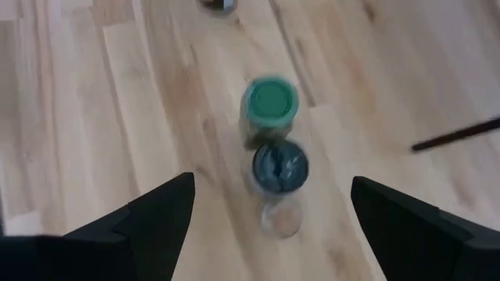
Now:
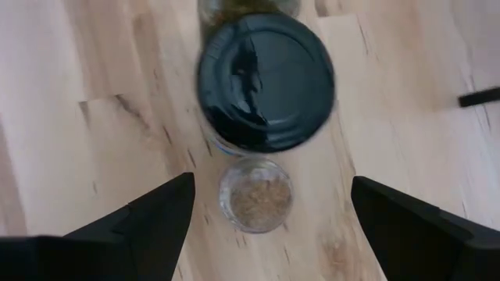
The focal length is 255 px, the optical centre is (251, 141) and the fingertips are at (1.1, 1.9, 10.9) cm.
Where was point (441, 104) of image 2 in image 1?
[399, 151]
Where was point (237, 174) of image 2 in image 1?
[270, 205]
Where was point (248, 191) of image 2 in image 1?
[276, 213]
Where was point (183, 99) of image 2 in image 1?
[233, 165]
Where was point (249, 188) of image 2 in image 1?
[277, 212]
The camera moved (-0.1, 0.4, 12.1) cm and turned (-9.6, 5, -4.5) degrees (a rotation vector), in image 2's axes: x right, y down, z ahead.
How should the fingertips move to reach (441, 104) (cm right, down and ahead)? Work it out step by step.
In image 1: (399, 151)
Lens distortion: small
With the camera's turn undone = (399, 151) rotated by (9.6, -5, 4.5) degrees = (372, 119)
Parallax in x = 372 - 441 = -69 px
Pixels from centre = 372 - 251 = 121 px
Depth = (focal length * move right - pixels from centre * move ahead) / parallax = (255 * (-0.1) - 121 * 12.1) / (-69) = (-25.5 - 1464.1) / (-69) = -1489.6 / (-69) = 21.6 cm
Right of the camera: about 16.3 cm
Down from the camera: about -3.3 cm
Offset = (right, down, depth) - fingertips = (16.3, -3.3, 21.6) - (1.1, 1.9, 10.9) = (15.2, -5.2, 10.7) cm
Would the fingertips close on that exact spot? no
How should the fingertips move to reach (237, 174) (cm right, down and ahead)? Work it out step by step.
In image 1: (270, 205)
Lens distortion: small, but the point shifts too little to triangulate reliably
Depth: about 12.0 cm
Right of the camera = (x - centre x) * depth / focal length = (237 - 251) * 12.0 / 255 = -0.7 cm
Down from the camera = (y - centre y) * depth / focal length = (174 - 141) * 12.0 / 255 = 1.6 cm
Offset = (right, down, depth) - fingertips = (-0.7, 1.6, 12.0) - (1.1, 1.9, 10.9) = (-1.8, -0.3, 1.1) cm
Would the fingertips close on that exact spot? maybe
